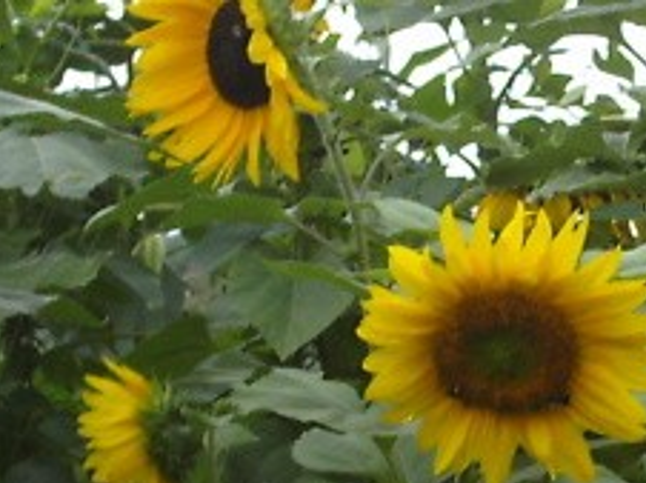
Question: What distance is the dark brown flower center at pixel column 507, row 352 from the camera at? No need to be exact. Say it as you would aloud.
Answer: eight feet

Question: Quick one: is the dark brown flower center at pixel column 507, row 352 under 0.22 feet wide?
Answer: no

